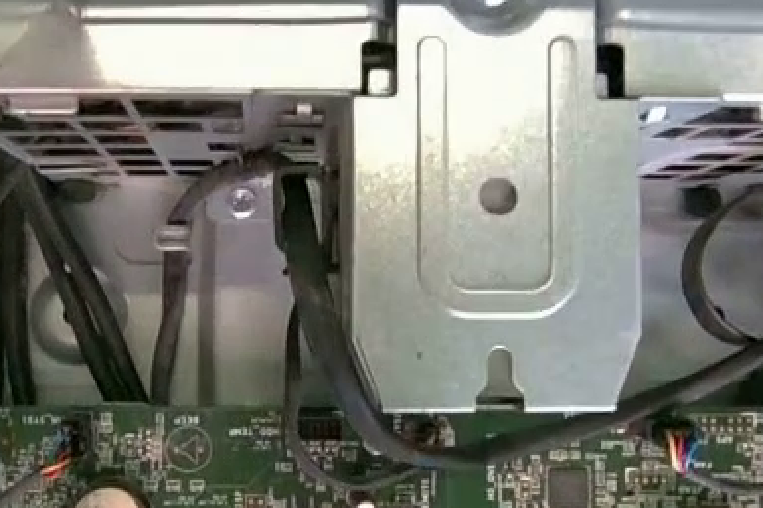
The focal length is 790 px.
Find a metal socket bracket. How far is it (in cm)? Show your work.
Location: (493, 188)
Opposite edges: (348, 159), (635, 159)
Span in the image = 635 - 348 = 287 px
True span ≈ 4.8 cm
Depth = focal length * true span / span in the image = 790 * 4.8 / 287 = 13.2 cm
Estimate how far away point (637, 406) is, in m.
0.20
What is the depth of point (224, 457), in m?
0.21
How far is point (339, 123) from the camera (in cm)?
13.8
